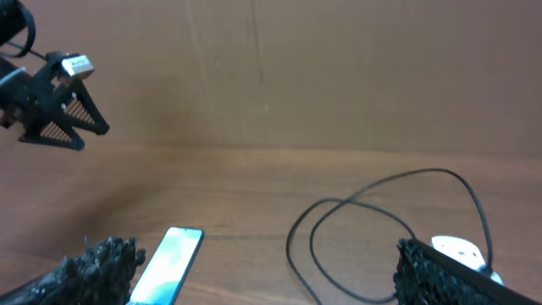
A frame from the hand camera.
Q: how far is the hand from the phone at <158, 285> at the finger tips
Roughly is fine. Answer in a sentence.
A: The gap is 43 cm.
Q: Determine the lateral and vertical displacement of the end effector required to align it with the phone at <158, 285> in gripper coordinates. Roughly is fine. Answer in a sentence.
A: You'd move 18 cm left and 31 cm down.
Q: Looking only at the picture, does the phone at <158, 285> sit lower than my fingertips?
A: Yes.
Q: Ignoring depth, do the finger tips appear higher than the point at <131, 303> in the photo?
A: Yes.
